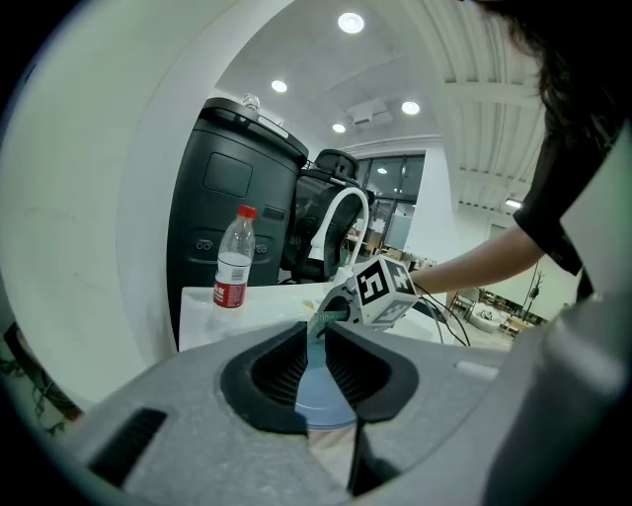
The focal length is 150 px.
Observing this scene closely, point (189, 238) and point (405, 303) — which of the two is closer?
point (405, 303)

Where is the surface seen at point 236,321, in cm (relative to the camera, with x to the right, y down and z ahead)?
(-16.3, 14.5, 26.8)

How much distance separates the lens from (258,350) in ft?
0.214

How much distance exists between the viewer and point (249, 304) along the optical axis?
0.324 metres

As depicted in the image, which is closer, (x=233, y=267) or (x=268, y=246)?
(x=233, y=267)

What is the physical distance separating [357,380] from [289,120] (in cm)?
685.9

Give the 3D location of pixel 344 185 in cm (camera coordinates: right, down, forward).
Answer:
(16.6, -39.3, 84.2)

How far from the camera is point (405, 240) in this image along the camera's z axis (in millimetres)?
4813

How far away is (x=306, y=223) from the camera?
983mm

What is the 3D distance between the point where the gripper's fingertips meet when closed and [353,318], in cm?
15.6

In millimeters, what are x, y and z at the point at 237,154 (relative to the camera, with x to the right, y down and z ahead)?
(-269, -330, 424)

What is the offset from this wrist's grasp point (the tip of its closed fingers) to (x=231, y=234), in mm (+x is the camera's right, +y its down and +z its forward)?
(-151, -81, 123)

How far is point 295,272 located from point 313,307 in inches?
21.76

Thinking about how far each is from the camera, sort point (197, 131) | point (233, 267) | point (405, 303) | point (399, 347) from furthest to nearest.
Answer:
point (197, 131) > point (233, 267) > point (405, 303) > point (399, 347)

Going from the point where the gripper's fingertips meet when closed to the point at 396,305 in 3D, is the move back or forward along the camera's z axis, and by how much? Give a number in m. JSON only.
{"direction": "forward", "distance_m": 0.067}

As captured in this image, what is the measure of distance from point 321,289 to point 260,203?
0.404m

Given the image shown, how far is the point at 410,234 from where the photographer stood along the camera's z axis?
4.409 meters

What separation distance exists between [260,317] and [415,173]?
253.77 inches

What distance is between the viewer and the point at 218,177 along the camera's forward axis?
410 millimetres

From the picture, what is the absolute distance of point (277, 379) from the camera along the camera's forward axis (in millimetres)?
68

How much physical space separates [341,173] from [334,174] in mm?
47

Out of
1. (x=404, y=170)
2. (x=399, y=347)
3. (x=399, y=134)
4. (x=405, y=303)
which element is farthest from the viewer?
(x=404, y=170)

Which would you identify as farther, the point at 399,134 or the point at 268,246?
the point at 399,134

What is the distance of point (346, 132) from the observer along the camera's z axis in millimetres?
5233

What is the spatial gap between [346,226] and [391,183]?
18.581ft

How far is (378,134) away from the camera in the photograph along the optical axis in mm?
4669

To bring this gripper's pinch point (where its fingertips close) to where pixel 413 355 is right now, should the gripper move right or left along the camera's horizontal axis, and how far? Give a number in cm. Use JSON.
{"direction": "right", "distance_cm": 3.8}
